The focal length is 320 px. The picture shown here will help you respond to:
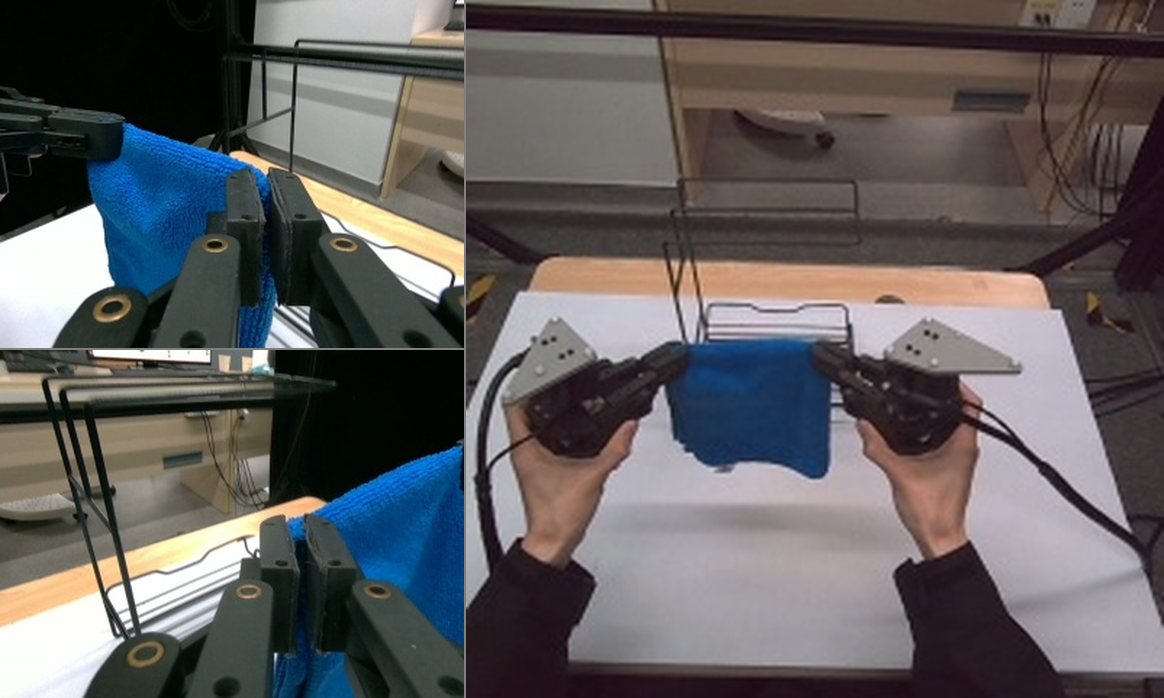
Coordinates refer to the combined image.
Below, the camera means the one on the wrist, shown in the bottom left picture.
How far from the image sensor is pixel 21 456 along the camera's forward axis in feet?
4.05

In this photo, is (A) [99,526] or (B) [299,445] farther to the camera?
(A) [99,526]

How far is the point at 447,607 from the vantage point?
0.17 metres

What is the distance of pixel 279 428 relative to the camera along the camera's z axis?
5.005ft

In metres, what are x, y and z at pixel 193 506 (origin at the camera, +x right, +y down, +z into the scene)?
(-0.234, -0.113, 1.997)

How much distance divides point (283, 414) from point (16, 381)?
1.03 meters

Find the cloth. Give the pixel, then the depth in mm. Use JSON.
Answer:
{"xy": [421, 540], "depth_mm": 156}

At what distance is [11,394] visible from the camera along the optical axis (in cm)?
109.1

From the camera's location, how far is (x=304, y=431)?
147.1 centimetres

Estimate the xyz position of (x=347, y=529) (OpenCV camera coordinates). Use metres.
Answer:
(0.049, 0.002, 0.129)

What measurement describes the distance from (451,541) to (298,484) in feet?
4.88

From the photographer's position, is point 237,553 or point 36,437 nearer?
point 237,553

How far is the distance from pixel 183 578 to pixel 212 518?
142.0 centimetres

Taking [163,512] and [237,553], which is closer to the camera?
[237,553]

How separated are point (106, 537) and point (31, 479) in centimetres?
46.4

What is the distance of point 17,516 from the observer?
5.427ft

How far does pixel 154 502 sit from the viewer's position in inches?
79.37

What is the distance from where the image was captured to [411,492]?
0.15 metres
